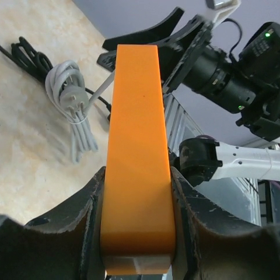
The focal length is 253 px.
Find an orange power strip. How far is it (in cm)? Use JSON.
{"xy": [137, 117], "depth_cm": 13.6}
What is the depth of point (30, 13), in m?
0.49
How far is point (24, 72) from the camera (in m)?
0.43
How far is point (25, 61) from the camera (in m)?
0.42
